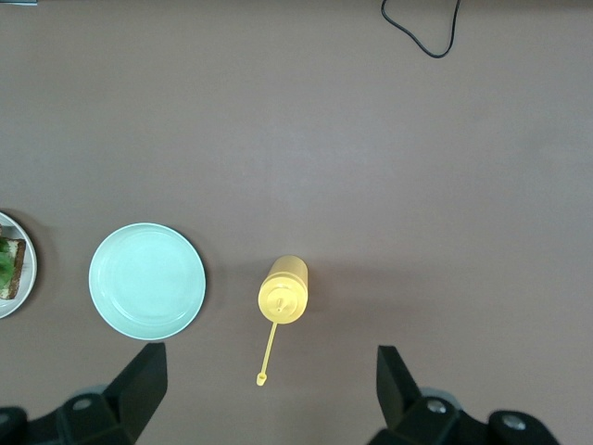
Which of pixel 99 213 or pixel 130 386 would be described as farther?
pixel 99 213

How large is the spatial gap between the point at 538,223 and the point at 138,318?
703 mm

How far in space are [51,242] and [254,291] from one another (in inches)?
14.50

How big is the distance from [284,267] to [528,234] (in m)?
0.42

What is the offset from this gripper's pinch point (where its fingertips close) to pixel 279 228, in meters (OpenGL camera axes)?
(-0.022, 0.052, -0.448)

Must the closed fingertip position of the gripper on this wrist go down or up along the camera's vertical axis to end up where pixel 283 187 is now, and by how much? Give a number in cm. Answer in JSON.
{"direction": "up", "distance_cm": 12.1}

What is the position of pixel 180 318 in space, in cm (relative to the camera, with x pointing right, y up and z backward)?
(-20.4, -16.3, -61.6)

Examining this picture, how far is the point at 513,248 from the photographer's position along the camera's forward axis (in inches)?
23.71

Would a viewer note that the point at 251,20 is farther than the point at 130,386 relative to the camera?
Yes

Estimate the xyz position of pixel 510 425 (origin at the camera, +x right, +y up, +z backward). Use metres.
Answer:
(0.056, -0.053, -0.094)

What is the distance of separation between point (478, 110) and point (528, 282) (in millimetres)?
302

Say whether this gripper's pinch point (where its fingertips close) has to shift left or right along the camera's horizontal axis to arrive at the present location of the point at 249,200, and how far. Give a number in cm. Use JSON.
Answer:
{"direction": "left", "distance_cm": 7.2}

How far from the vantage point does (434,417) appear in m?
0.10

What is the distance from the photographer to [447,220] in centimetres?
60.2

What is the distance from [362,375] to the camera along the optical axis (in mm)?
623

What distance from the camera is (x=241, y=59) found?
596mm

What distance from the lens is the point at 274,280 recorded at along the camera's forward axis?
452mm

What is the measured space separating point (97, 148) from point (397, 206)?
0.52 meters

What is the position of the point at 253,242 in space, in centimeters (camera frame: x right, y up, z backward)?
(-7.8, -3.1, -61.4)

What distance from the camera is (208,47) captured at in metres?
0.60

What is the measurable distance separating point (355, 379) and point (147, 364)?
56.2cm

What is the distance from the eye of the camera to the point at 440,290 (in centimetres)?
61.0

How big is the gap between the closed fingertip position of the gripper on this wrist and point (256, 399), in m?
0.54

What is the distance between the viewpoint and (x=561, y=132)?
58.9 cm

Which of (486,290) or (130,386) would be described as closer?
(130,386)
